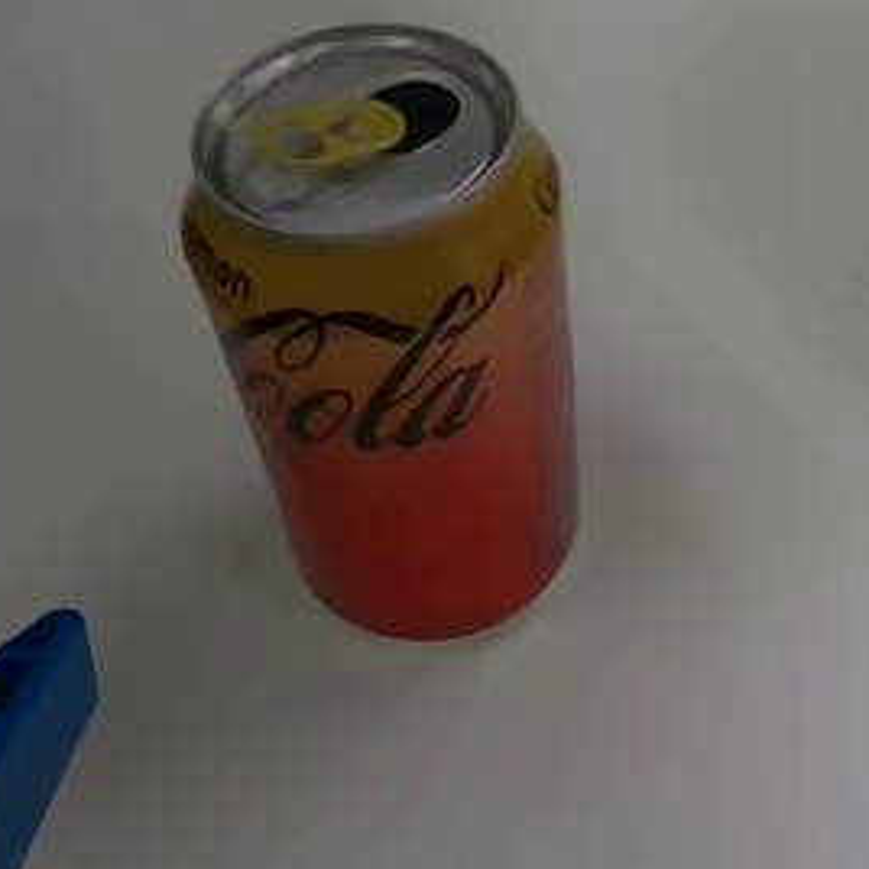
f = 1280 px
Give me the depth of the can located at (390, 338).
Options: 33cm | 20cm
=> 20cm
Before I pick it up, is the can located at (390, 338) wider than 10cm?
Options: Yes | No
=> No
